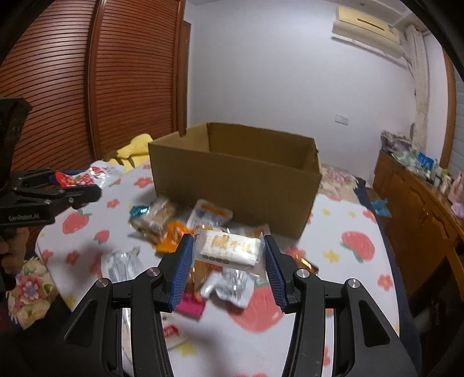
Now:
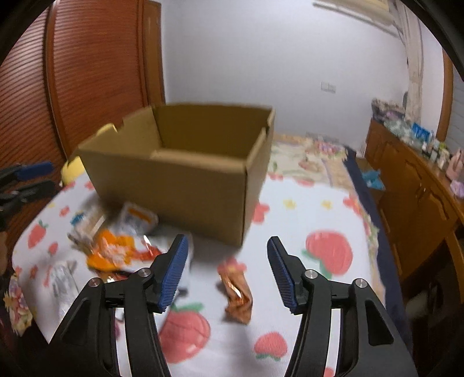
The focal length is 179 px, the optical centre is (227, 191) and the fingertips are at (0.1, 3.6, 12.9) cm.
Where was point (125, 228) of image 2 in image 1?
[200, 221]
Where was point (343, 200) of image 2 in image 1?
[363, 212]
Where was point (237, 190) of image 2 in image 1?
[309, 189]
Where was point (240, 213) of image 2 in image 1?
[306, 210]
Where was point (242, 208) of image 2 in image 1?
[309, 206]
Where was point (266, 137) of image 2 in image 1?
[315, 158]
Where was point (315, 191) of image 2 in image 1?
[343, 204]
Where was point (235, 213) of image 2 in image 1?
[301, 210]
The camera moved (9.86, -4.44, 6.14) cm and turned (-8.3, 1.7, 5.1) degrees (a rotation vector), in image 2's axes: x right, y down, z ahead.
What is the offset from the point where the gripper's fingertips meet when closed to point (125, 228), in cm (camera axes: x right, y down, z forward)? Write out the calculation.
Match in image 1: (200, 221)
Lens distortion: too large to triangulate
Depth by eye ≈ 22.7 cm
Right of the camera ≈ -14.9 cm
Down from the camera ≈ 5.4 cm
From the fingertips = (right, down, depth) − fingertips = (-14.9, 5.4, 22.7) − (0.1, 3.6, 12.9) = (-15.0, 1.8, 9.8) cm
If I closed now, would that point be between the fingertips? no
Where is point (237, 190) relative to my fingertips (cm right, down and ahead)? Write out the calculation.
Match in image 1: (309, 189)
Lens distortion: too large to triangulate
Depth by eye ≈ 15.8 cm
Right of the camera = (x − centre x) × depth / focal length = (237 − 227) × 15.8 / 179 = 0.9 cm
Down from the camera = (y − centre y) × depth / focal length = (190 − 191) × 15.8 / 179 = -0.1 cm
From the fingertips = (right, down, depth) − fingertips = (0.9, -0.1, 15.8) − (0.1, 3.6, 12.9) = (0.8, -3.7, 2.9) cm
If I closed now, would that point be between the fingertips? no
